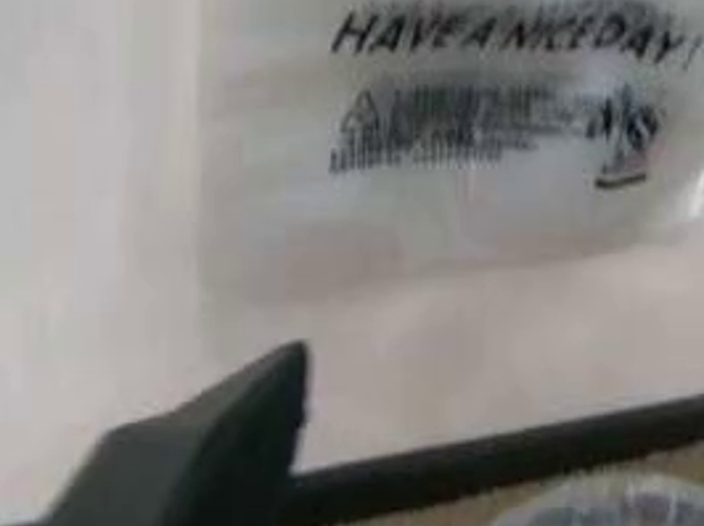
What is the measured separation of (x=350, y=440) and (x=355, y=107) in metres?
0.241

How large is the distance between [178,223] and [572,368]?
311 mm

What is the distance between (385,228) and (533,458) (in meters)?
0.283

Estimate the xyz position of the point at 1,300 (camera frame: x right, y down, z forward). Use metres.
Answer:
(-0.173, 0.016, 0.481)

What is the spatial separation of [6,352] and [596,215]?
330 millimetres

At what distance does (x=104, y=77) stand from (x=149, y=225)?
70 mm

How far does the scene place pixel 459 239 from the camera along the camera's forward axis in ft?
1.608

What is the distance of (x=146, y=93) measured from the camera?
435mm

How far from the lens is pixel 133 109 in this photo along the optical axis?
17.21 inches

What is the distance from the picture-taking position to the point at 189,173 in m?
0.462

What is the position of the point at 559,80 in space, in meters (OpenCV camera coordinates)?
(0.112, -0.073, 0.456)

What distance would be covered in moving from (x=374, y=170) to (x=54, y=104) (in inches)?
5.73

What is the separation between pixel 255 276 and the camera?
467 mm

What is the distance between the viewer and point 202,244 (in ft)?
1.466

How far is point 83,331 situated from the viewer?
0.505 meters

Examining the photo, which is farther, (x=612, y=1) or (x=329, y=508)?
(x=329, y=508)

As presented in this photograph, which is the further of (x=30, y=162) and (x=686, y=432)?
(x=686, y=432)

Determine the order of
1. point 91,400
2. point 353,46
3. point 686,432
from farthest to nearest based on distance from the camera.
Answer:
point 686,432
point 91,400
point 353,46

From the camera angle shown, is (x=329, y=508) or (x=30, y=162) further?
(x=329, y=508)

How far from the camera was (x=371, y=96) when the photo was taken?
1.402 feet

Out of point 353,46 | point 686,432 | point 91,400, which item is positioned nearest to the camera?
point 353,46

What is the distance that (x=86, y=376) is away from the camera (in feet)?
1.719

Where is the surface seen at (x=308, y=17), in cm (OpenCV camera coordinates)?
(-1.6, -7.8, 39.0)
